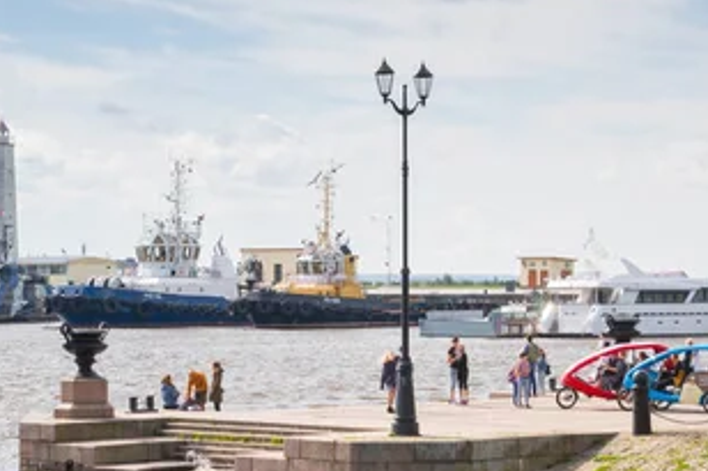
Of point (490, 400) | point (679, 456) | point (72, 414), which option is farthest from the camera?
point (490, 400)

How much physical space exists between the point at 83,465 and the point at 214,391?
6354 mm

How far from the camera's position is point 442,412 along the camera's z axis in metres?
37.8

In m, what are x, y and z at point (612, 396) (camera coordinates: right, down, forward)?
(5.46, 3.40, 38.61)

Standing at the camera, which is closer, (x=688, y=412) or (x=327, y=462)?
(x=327, y=462)

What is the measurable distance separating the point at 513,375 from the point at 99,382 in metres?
9.11

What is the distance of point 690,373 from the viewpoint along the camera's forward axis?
122 feet

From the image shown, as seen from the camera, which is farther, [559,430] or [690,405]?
[690,405]

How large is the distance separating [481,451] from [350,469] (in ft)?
7.08

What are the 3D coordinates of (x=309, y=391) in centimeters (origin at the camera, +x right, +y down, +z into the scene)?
(-151, 527, 6187)

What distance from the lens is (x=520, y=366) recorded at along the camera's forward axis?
39.0m

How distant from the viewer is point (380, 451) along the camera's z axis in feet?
97.1

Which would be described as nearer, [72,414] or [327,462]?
[327,462]

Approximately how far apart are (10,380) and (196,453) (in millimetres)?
41535

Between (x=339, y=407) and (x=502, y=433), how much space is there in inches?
369

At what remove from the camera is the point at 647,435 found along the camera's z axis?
3056 centimetres

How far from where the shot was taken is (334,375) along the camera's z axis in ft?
245

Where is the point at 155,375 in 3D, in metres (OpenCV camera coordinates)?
(-8.24, 5.81, 76.17)

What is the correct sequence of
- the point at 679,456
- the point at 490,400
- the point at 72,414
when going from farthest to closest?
the point at 490,400, the point at 72,414, the point at 679,456

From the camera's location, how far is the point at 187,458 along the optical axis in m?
34.6

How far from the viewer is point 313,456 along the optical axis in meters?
30.2

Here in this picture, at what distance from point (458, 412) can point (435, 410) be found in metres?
0.99

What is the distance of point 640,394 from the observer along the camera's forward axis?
30.6m
